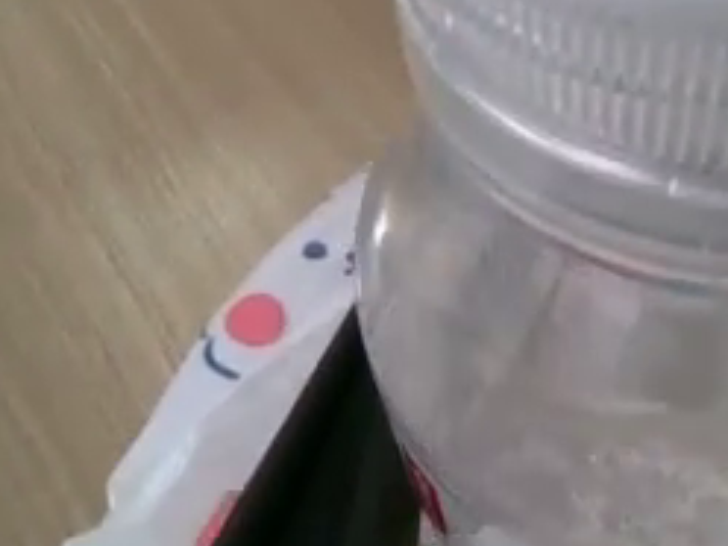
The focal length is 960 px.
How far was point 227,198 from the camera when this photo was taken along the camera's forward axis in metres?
0.370

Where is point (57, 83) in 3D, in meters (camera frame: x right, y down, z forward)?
(-0.116, -0.073, 0.412)

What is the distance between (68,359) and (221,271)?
5.6 cm

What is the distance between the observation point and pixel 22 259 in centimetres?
36.2

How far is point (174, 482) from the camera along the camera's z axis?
0.164 meters

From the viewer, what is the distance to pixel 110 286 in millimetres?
352

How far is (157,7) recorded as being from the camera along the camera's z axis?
43.6 cm

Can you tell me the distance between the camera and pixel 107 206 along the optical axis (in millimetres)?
372

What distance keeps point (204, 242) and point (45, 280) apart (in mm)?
53

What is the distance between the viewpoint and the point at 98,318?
344 mm

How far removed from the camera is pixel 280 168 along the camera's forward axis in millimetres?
376

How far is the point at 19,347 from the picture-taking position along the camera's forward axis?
341 millimetres

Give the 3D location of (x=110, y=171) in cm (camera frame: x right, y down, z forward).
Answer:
(-9.0, -3.7, 38.3)

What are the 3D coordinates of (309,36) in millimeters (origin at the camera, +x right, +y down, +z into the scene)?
(-20, -98, 418)
